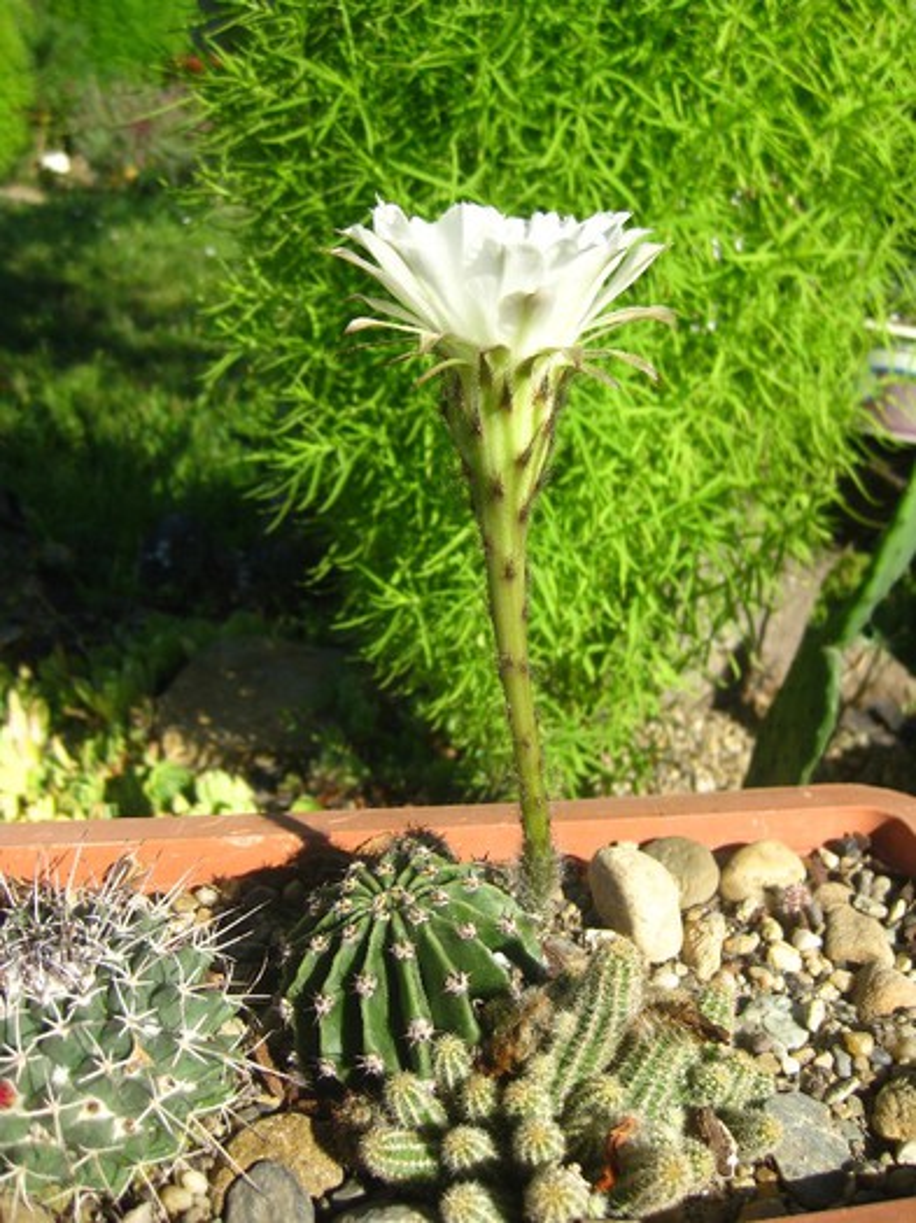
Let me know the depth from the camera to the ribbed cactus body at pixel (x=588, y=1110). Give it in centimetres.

About 57.4 cm.

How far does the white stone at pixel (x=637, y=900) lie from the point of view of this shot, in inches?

Close to 26.6 in.

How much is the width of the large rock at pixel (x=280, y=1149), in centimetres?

Probably around 3.0 cm.

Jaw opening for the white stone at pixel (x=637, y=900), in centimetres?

Somewhere near 2.5 cm.

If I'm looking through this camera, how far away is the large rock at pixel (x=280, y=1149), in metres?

Its depth is about 0.597 m.

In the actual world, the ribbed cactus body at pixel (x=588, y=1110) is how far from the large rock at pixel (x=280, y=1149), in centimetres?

Somewhere around 8.7 cm.

